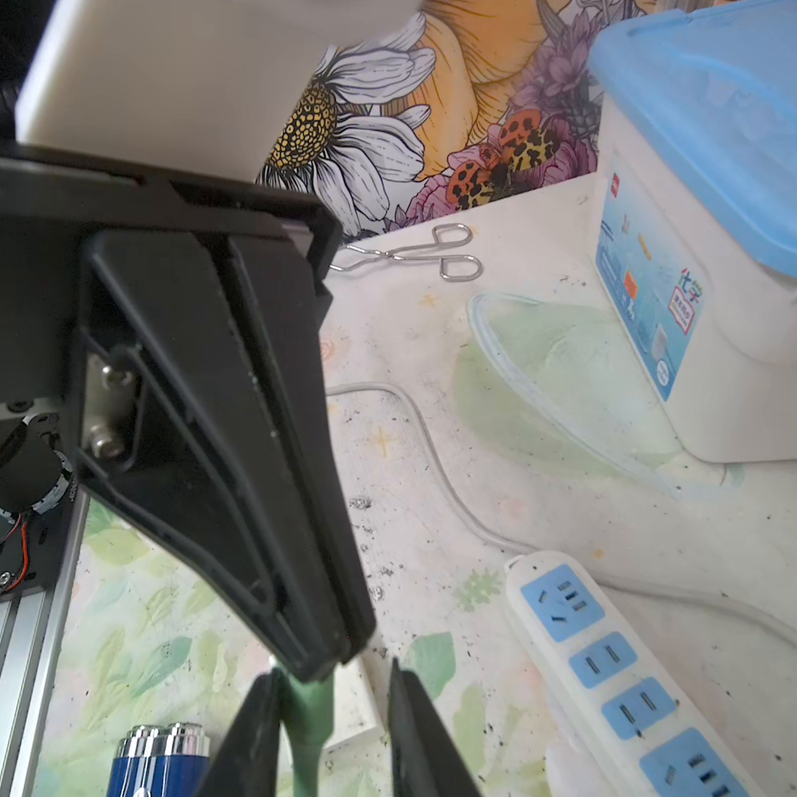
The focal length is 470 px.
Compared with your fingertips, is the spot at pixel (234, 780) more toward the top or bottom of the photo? Bottom.
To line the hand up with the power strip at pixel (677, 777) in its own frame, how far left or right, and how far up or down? Right by 16.2 centimetres, down by 15.0 centimetres.
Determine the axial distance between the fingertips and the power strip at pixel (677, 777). Approx. 6.7 centimetres.
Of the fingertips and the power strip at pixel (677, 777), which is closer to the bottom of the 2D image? The power strip at pixel (677, 777).
